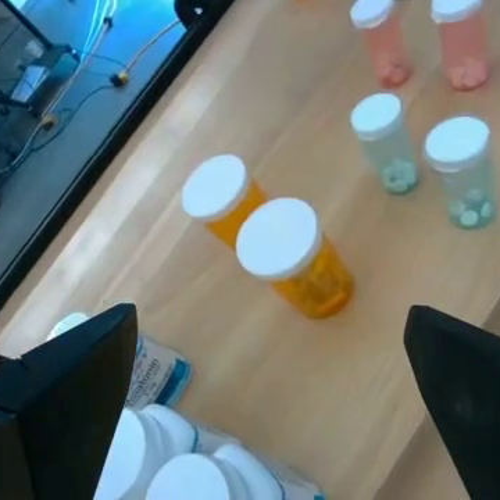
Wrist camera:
<question>In standard image coordinates, where y grows downward, which of the small pink bottle at (378,36) or the white cap at (278,236) has the larger y value?</question>
<answer>the white cap</answer>
<question>From the camera's view, is it false that the small pink bottle at (378,36) is to the right of the gripper?</question>
<answer>no</answer>
<question>A pointer held at the white cap at (278,236) should indicate the small pink bottle at (378,36). Which way in the image does it aim horizontally, left or right?</question>
<answer>right</answer>
